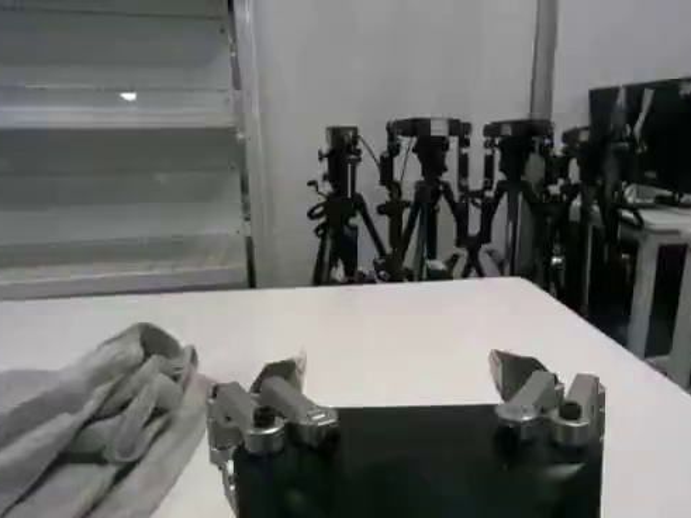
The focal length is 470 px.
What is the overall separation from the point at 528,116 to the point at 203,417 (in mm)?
1758

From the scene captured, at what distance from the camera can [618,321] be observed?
4.723 feet

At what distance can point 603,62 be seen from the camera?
1.75m

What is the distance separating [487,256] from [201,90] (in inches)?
40.14

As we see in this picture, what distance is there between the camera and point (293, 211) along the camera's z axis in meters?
1.69

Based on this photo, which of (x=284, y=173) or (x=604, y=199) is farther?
(x=284, y=173)

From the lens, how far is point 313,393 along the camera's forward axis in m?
0.46

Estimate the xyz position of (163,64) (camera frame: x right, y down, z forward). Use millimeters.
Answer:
(-523, -566, 1417)

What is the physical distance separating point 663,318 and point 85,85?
196.6 centimetres

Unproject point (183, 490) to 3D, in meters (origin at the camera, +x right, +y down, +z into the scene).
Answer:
(-0.114, 0.165, 0.339)

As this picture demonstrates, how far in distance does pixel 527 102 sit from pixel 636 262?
78.4 cm

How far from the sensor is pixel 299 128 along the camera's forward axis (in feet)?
5.40

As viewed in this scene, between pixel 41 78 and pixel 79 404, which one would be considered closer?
pixel 79 404

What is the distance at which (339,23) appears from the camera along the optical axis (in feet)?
5.27

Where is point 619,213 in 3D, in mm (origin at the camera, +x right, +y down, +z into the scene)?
(789, -132, 1267)

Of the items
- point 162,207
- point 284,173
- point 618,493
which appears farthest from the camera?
point 284,173

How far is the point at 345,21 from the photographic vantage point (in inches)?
63.29

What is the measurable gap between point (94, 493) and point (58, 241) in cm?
132.7

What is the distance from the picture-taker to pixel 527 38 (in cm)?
171.9

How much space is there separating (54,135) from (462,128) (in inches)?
45.70

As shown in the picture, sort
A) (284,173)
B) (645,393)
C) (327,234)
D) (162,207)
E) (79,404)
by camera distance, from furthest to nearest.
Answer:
(284,173)
(162,207)
(327,234)
(645,393)
(79,404)

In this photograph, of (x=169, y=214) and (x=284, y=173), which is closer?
(x=169, y=214)

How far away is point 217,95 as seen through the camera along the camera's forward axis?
4.737 ft
